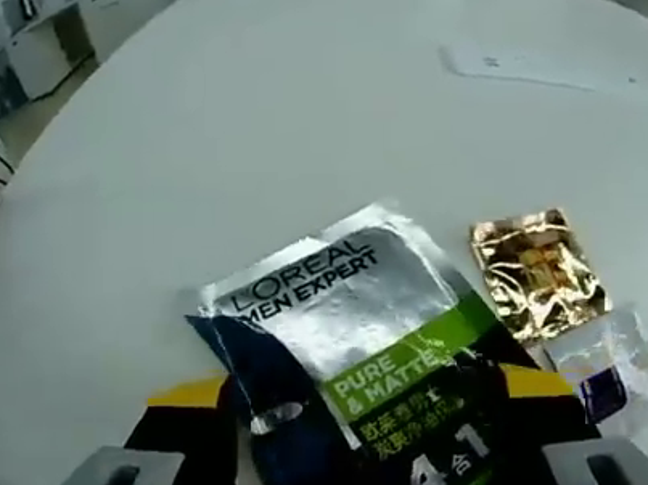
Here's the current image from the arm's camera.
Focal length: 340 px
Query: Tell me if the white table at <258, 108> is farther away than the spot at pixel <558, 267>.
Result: yes
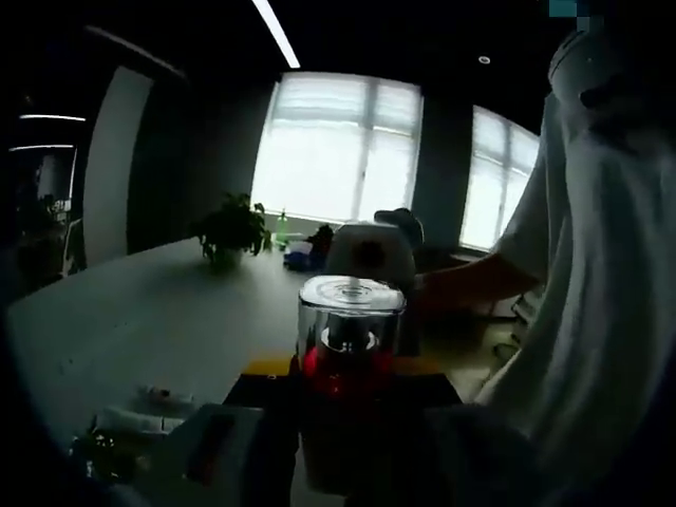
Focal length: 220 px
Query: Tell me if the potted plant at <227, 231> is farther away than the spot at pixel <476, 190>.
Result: no
